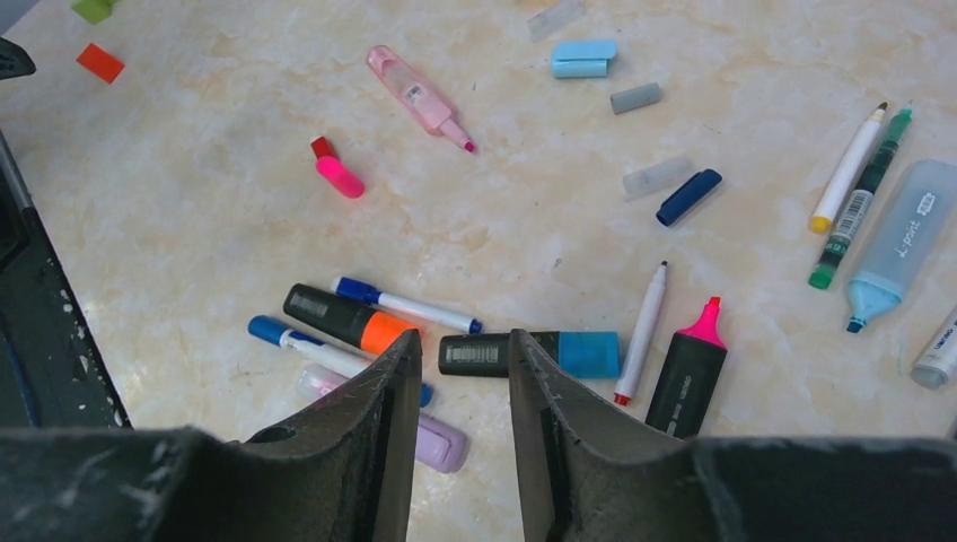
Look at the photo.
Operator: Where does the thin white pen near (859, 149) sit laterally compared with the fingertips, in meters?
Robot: Right 0.218 meters.
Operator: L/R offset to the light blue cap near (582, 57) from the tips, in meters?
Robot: Right 0.076 meters.
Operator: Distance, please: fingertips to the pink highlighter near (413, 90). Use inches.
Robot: ~10.7 inches.
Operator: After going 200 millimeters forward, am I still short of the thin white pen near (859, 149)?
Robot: No.
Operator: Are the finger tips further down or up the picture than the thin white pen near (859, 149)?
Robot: Down.
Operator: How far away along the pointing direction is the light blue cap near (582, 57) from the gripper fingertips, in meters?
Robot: ~0.246 meters.
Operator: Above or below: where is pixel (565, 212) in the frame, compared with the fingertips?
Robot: Above.
